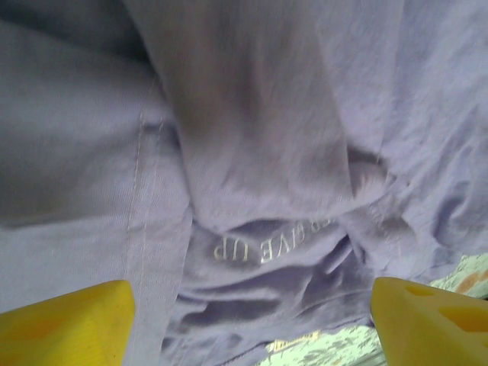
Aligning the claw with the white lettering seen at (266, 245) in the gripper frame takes 9 mm right and 32 mm down.
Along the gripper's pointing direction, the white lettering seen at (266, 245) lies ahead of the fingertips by 65 mm.
